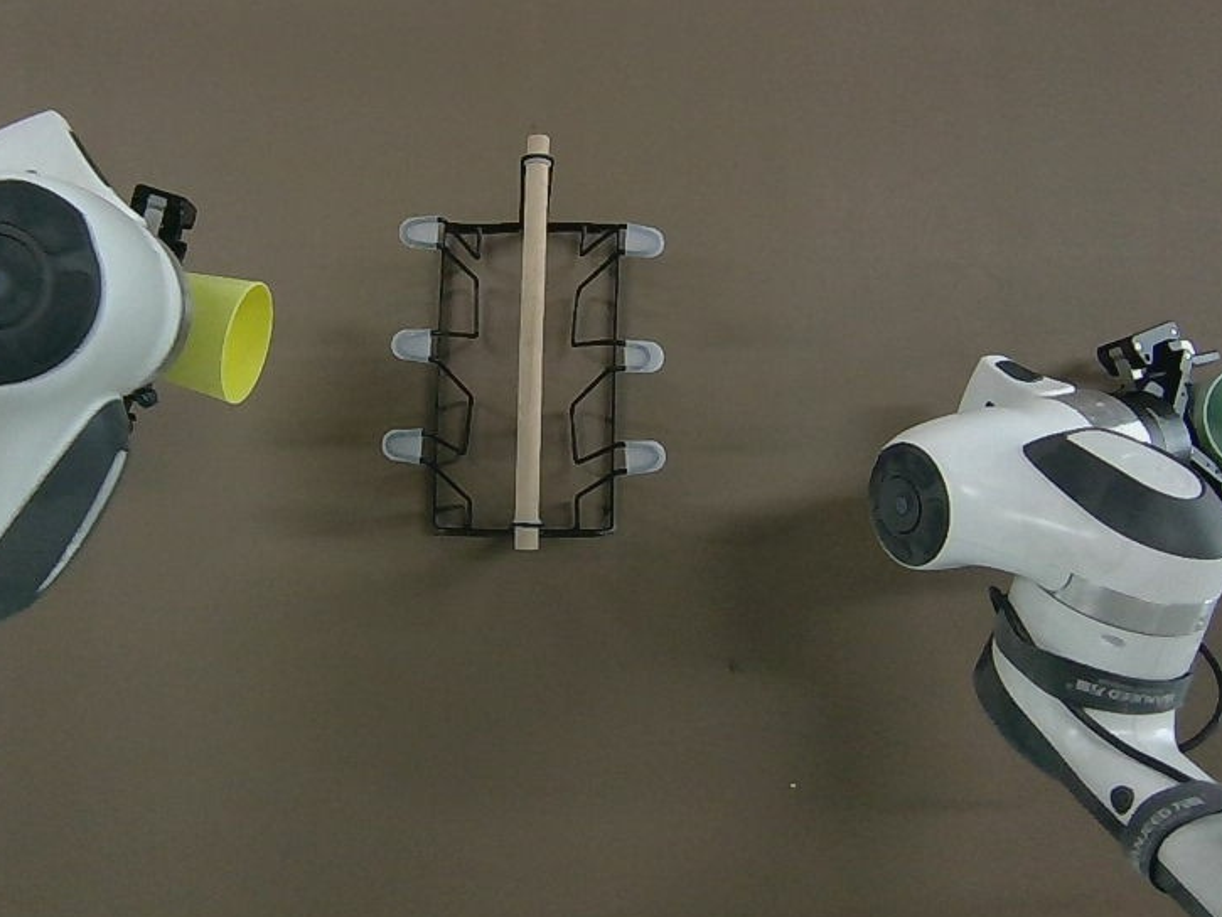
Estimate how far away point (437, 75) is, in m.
0.884
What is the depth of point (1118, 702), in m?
0.597
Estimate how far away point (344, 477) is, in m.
0.849
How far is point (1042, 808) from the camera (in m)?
0.818
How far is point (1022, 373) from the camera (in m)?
0.750
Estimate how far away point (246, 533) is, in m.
0.844
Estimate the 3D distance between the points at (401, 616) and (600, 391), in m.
0.219
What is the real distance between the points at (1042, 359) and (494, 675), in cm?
46.6
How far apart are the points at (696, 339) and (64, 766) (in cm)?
55.0
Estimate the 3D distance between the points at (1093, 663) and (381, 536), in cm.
46.9
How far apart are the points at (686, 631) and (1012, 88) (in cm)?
48.1
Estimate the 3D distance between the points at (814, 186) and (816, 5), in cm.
14.1
